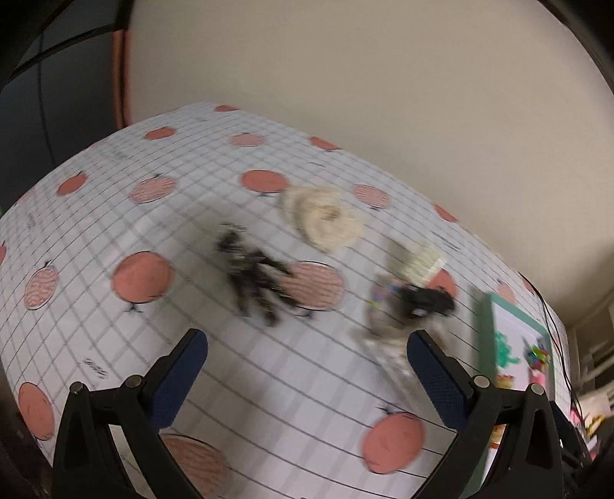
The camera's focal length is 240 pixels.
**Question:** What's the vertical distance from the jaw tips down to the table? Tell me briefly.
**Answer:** The tips are 7.7 cm up.

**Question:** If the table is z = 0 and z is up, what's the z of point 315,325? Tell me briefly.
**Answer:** Its height is 0.0 cm.

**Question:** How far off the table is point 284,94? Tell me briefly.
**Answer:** Its height is 6.1 cm.

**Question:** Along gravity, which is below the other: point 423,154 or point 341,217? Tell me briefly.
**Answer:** Point 341,217 is lower.

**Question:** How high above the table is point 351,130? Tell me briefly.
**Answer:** It's 3.9 cm up.

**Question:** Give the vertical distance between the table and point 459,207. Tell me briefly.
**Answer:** It's 1.5 cm up.

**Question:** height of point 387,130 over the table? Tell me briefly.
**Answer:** Its height is 7.6 cm.

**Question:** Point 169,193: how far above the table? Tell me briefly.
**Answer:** Its height is 0.0 cm.

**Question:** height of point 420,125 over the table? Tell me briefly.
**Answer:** It's 12.3 cm up.

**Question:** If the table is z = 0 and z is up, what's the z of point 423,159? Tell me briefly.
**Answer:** It's 6.0 cm up.

